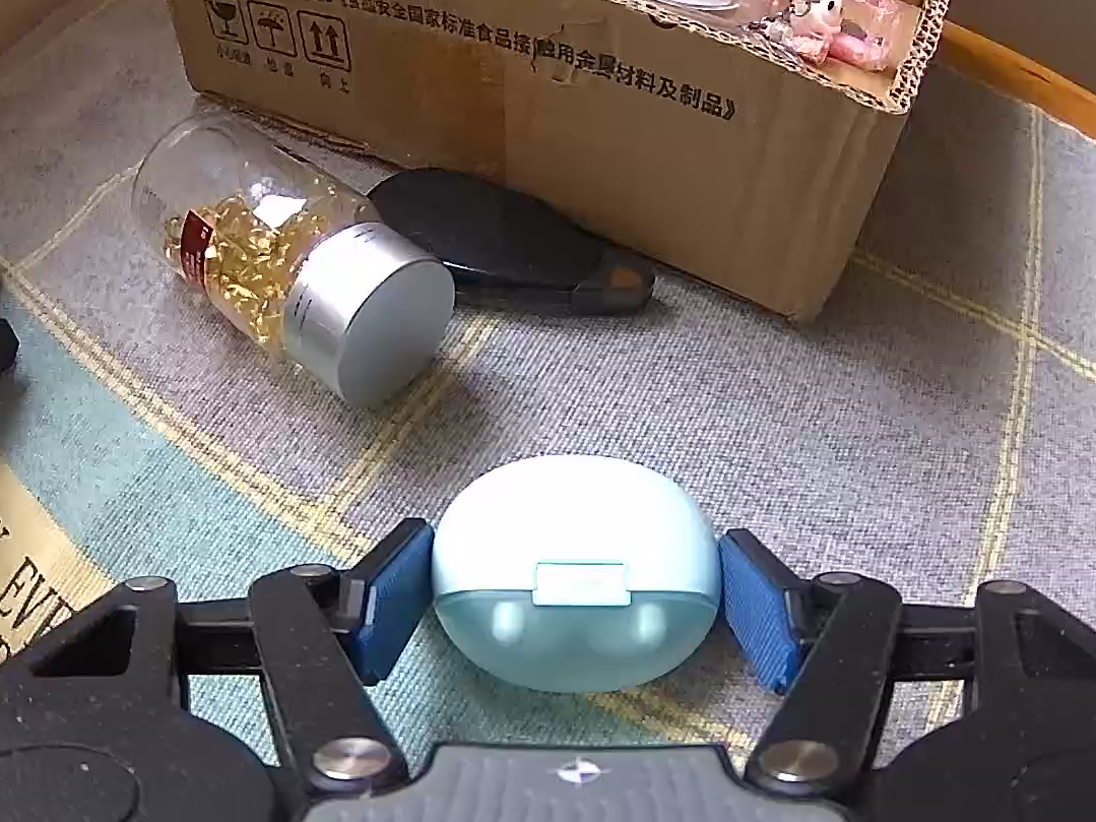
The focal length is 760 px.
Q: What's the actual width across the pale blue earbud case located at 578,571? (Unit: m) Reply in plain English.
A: The true width of the pale blue earbud case located at 578,571 is 0.049 metres.
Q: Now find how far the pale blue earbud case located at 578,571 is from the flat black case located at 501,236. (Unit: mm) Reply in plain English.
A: The flat black case located at 501,236 and the pale blue earbud case located at 578,571 sit about 112 millimetres from each other.
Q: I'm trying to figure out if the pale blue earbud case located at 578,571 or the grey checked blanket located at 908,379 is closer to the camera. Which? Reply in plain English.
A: Out of the pale blue earbud case located at 578,571 and the grey checked blanket located at 908,379, closest to the camera is the pale blue earbud case.
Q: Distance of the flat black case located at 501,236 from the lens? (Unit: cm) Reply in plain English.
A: The distance between the lens and the flat black case located at 501,236 is 20.5 centimetres.
